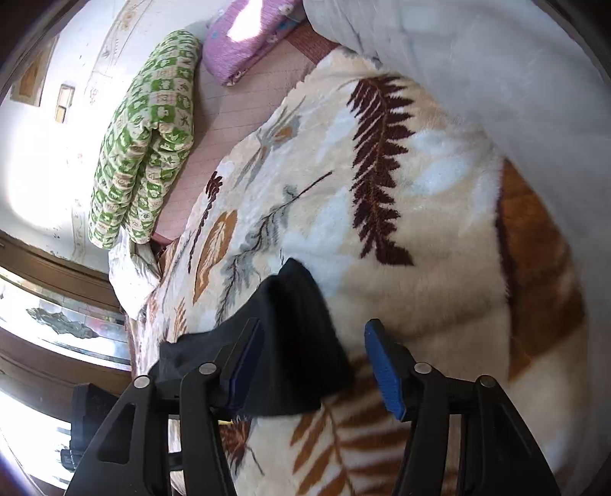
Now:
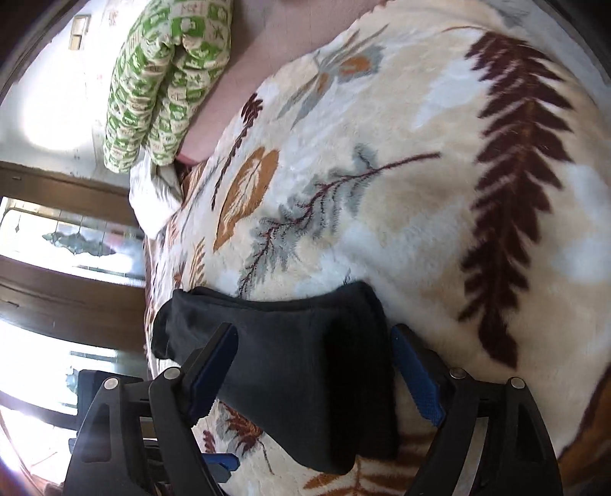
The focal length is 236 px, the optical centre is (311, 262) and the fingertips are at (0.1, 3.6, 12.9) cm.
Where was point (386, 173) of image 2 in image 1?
[303, 195]
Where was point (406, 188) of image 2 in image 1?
[314, 197]
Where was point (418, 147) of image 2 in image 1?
[320, 173]
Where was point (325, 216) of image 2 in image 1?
[270, 236]
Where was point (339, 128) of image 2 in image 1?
[274, 179]
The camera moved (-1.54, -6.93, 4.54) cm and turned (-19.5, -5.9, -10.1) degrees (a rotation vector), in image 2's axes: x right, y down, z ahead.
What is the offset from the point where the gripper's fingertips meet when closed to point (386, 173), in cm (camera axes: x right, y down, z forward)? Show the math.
In image 1: (303, 195)
Lens distortion: small
Without the rotation = (303, 195) rotated by (19.5, 5.9, 10.1) degrees = (350, 96)
Disparity in y = 96 − 173 = -77 px
Pixels from centre = 96 − 262 = -166 px
Depth = (focal length × move down − pixels from centre × move ahead) / disparity = (236 × (-6.93) − (-166) × 4.54) / (-77) = (-1635.48 − (-753.64)) / (-77) = -881.84 / (-77) = 11.5 cm
Right of the camera ≈ 4.0 cm
Down from the camera ≈ -4.8 cm
Offset = (right, down, depth) − fingertips = (4.0, -4.8, 11.5) − (0.1, 3.6, 12.9) = (3.9, -8.4, -1.4) cm
Between the fingers? no
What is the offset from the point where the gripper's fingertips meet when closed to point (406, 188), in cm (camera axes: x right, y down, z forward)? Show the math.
In image 1: (314, 197)
Lens distortion: small
Without the rotation = (314, 197) rotated by (19.5, 5.9, 10.1) degrees = (363, 101)
Disparity in y = 101 − 188 = -87 px
Pixels from centre = 101 − 262 = -161 px
Depth = (focal length × move down − pixels from centre × move ahead) / disparity = (236 × (-6.93) − (-161) × 4.54) / (-87) = (-1635.48 − (-730.94)) / (-87) = -904.54 / (-87) = 10.4 cm
Right of the camera ≈ 4.6 cm
Down from the camera ≈ -3.6 cm
Offset = (right, down, depth) − fingertips = (4.6, -3.6, 10.4) − (0.1, 3.6, 12.9) = (4.5, -7.2, -2.5) cm
Between the fingers? no
